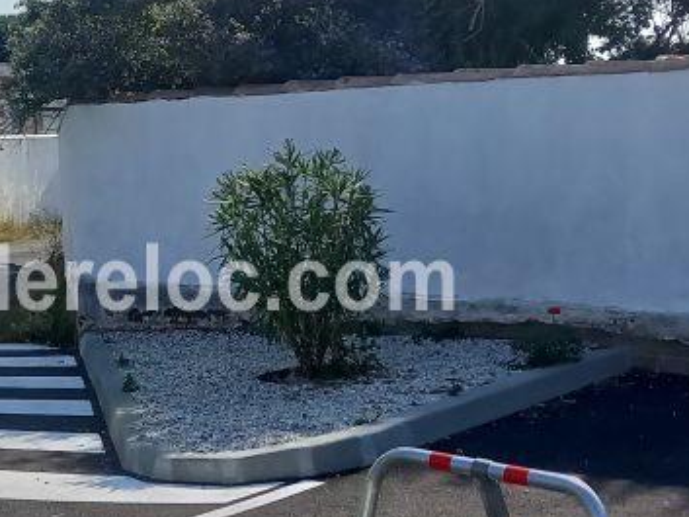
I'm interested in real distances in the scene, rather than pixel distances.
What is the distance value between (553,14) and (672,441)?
817cm

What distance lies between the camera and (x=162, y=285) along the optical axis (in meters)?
13.5

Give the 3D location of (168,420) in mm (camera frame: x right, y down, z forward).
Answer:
(-1166, 1075, 9312)

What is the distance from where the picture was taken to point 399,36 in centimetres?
1498

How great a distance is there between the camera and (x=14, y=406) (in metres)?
10.7

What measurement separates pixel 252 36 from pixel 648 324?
17.3 feet

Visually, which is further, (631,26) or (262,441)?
(631,26)

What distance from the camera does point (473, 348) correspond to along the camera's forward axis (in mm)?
11340

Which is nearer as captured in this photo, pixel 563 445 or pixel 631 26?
pixel 563 445

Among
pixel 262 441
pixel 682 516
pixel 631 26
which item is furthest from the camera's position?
pixel 631 26

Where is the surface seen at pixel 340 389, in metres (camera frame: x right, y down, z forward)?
(-0.04, 0.92, 10.01)

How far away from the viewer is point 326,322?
10.2 metres

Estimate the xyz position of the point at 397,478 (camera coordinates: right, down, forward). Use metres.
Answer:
(0.29, 1.26, 8.15)

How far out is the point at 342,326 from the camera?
10.3 meters

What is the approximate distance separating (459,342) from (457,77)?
2.17 meters

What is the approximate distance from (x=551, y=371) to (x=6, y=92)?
24.3ft

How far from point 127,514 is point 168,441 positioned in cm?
116

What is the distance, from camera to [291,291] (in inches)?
394

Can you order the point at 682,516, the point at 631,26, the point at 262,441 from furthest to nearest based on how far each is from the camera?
1. the point at 631,26
2. the point at 262,441
3. the point at 682,516

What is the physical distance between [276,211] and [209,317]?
3295mm

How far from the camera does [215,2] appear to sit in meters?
14.4

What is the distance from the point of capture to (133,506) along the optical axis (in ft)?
25.4

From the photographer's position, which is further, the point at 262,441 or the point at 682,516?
the point at 262,441
